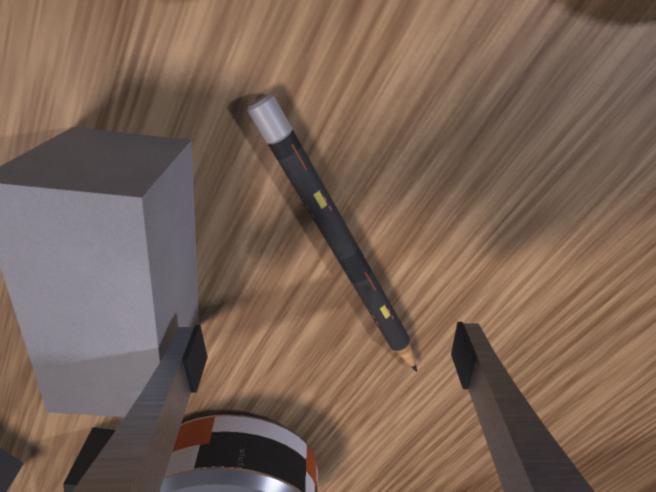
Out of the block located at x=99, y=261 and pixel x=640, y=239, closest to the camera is the block located at x=99, y=261.
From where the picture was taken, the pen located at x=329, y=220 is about 5.7 inches away.
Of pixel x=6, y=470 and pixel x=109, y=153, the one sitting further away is pixel x=6, y=470.
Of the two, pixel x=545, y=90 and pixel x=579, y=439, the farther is pixel x=579, y=439.
